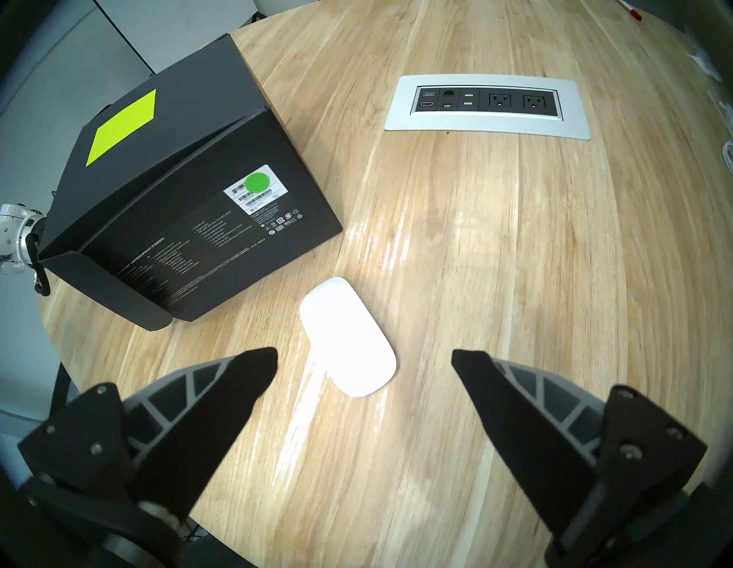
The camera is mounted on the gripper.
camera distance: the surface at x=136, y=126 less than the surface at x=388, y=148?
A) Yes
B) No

A

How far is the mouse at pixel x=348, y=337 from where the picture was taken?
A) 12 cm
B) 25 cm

B

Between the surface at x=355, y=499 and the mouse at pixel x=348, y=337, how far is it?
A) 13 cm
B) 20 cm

A

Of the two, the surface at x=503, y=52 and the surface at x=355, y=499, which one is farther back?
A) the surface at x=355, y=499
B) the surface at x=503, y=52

B

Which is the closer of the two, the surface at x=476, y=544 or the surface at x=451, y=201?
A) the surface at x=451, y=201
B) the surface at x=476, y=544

B

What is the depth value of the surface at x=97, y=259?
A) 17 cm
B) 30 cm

A

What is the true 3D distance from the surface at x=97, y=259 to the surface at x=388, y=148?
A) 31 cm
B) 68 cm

A

